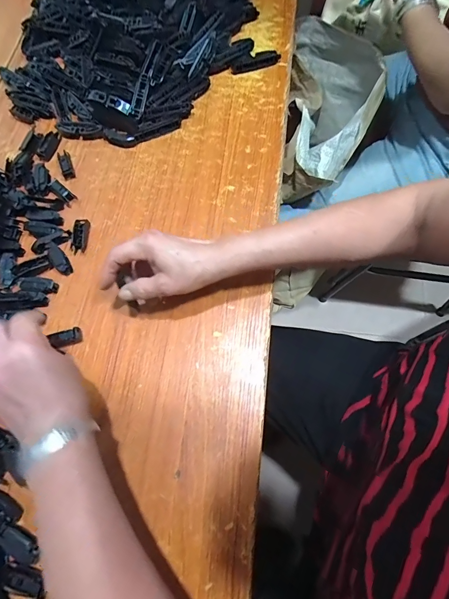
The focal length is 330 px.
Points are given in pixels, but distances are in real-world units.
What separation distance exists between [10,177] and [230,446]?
47.8cm

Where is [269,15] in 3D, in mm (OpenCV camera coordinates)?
(81, -506, 590)

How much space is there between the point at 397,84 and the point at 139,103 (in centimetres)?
49.9

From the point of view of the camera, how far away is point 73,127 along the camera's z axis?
20.19 inches

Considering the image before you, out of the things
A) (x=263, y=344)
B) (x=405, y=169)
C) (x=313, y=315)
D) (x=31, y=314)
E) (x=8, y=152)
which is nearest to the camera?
(x=31, y=314)

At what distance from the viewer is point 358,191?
59.8 centimetres

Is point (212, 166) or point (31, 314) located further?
point (212, 166)

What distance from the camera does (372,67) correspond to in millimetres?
609

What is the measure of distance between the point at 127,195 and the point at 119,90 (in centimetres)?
18.7

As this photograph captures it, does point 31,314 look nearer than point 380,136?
Yes

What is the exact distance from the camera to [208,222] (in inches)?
18.01

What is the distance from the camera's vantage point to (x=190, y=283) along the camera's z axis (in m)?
0.351

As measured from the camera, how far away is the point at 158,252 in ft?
1.127

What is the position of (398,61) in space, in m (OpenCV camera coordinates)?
(0.333, -0.454, 0.630)

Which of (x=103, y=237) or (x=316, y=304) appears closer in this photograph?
(x=103, y=237)

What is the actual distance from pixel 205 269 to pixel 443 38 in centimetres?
46.1

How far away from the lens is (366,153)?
64.8 cm

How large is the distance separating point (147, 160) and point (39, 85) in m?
0.234

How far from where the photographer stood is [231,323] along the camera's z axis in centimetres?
40.4

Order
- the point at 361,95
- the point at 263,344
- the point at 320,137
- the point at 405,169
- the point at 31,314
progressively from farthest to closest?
the point at 320,137, the point at 361,95, the point at 405,169, the point at 263,344, the point at 31,314

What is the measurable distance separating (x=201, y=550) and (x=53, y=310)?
32.0cm

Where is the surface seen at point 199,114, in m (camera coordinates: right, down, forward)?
(-0.039, -0.293, 0.524)

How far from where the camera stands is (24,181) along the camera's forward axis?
0.477 meters
